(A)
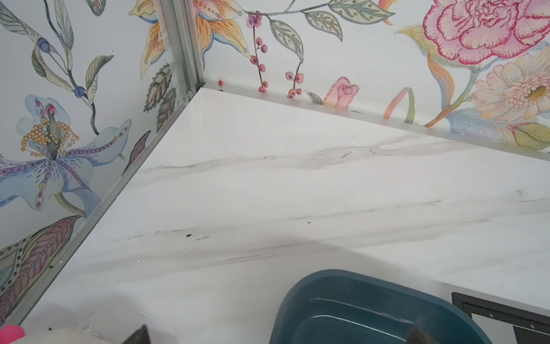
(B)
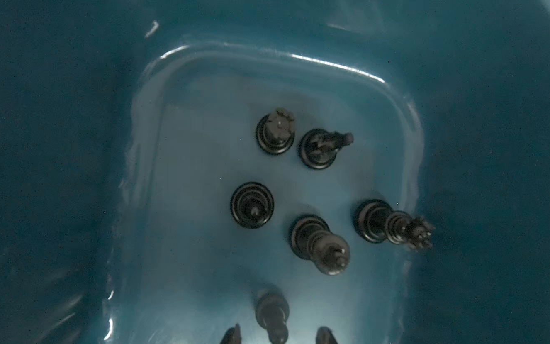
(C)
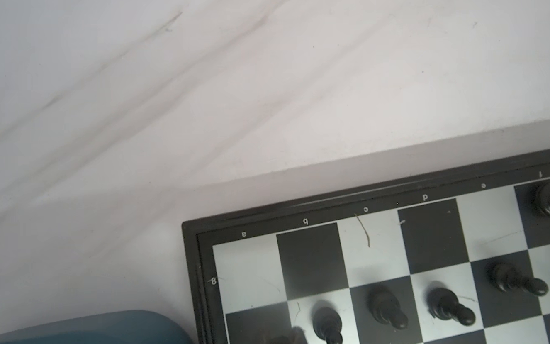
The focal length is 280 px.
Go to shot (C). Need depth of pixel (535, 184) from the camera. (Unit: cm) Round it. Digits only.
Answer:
16
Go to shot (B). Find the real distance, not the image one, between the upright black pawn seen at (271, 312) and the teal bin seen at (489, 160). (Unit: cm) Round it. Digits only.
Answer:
10
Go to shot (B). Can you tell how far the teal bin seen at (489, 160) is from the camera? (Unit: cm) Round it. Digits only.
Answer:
10
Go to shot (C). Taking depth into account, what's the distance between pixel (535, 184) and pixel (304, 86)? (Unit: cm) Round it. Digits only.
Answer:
15
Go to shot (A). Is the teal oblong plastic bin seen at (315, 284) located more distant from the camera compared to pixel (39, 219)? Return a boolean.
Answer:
false
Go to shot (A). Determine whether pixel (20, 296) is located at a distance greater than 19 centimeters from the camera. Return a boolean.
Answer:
true
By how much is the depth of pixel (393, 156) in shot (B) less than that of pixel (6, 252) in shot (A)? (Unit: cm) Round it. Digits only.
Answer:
16
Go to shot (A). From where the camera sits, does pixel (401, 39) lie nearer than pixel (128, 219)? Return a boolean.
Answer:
false
